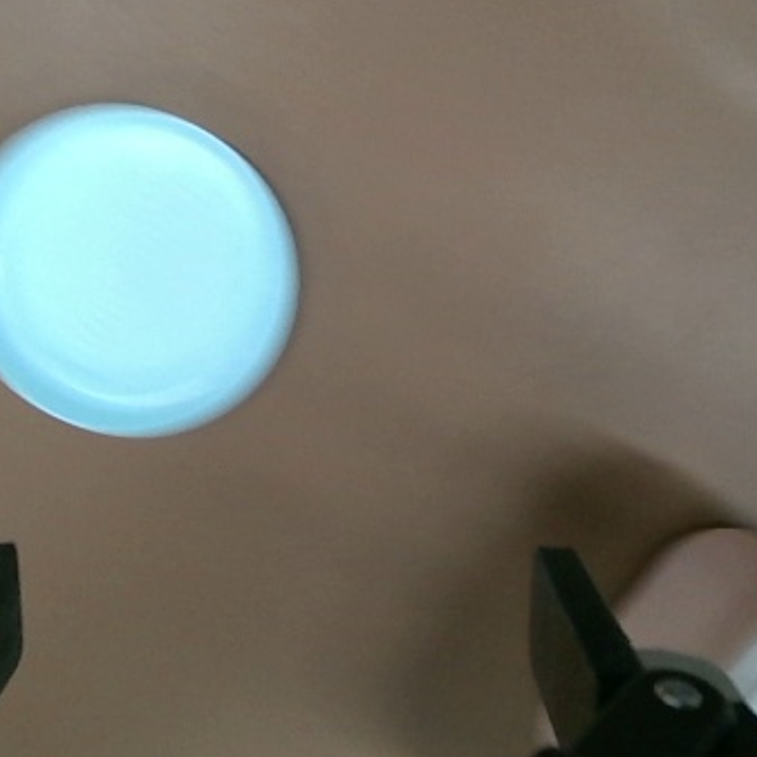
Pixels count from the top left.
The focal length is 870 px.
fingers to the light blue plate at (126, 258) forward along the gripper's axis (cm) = 34
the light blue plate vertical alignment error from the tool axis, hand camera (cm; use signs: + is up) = 4
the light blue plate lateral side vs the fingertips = left
